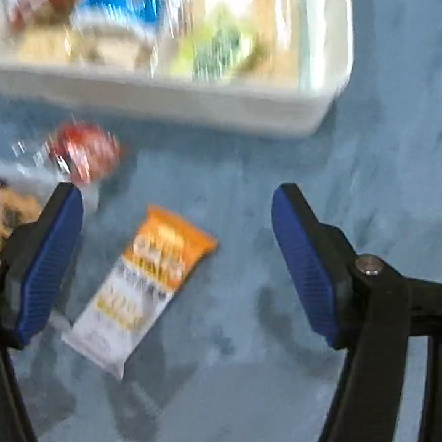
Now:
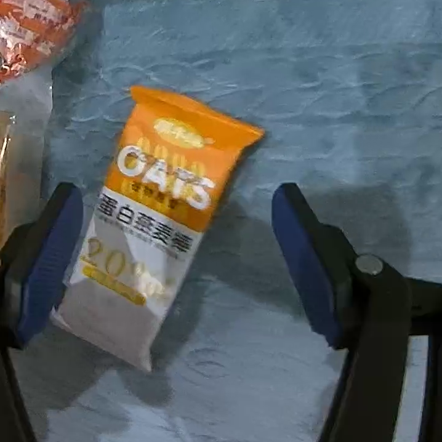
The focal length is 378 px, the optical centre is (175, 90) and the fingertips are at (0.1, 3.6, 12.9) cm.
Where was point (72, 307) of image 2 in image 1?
[82, 328]
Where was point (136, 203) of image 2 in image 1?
[139, 270]
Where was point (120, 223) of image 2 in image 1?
[127, 280]
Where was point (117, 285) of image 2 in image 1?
[116, 316]
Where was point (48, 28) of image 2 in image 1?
[107, 161]
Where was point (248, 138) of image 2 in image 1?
[209, 244]
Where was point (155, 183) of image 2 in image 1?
[152, 260]
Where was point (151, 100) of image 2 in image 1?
[158, 213]
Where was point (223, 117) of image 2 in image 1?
[197, 231]
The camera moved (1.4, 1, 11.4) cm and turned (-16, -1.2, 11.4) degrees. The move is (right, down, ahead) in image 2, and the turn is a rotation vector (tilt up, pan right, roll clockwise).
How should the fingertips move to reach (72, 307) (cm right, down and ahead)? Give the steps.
In image 1: (82, 328)
Lens distortion: too large to triangulate
Depth ≈ 14.2 cm
Right of the camera ≈ -4.5 cm
Down from the camera ≈ 9.6 cm
Offset = (right, down, depth) − fingertips = (-4.5, 9.6, 14.2) − (0.1, 3.6, 12.9) = (-4.6, 6.0, 1.3) cm
Between the fingers? no
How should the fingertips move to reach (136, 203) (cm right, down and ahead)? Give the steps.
In image 1: (139, 270)
Lens distortion: too large to triangulate
Depth ≈ 13.6 cm
Right of the camera ≈ -1.5 cm
Down from the camera ≈ 4.2 cm
Offset = (right, down, depth) − fingertips = (-1.5, 4.2, 13.6) − (0.1, 3.6, 12.9) = (-1.6, 0.6, 0.7) cm
Between the fingers? maybe
